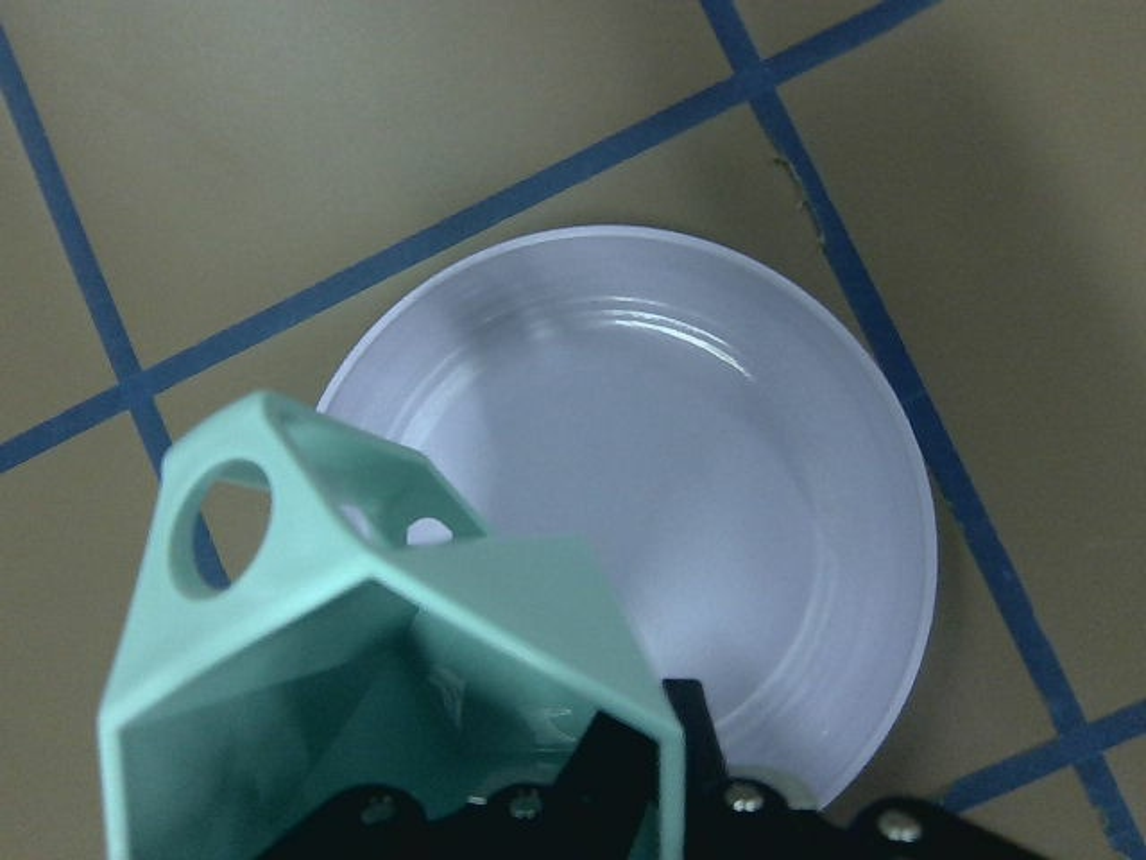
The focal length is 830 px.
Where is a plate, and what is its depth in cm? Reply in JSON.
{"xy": [631, 389], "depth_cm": 27.3}
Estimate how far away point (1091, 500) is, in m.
0.264
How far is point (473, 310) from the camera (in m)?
0.267
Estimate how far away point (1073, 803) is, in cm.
26.2
